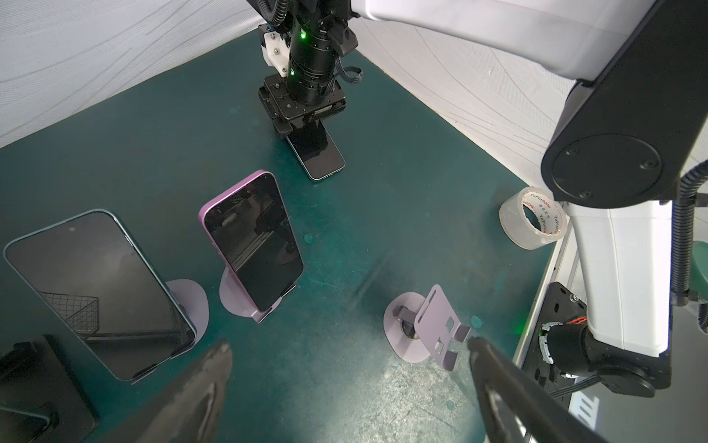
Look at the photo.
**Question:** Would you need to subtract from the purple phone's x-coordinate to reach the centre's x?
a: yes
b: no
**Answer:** b

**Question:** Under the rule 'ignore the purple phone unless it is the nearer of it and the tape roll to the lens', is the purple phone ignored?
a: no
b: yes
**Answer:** a

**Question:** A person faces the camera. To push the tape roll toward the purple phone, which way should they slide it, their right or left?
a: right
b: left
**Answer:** a

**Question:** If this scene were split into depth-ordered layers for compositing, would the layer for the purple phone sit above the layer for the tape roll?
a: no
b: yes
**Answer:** b

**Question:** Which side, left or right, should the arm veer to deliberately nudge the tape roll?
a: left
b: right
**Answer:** b

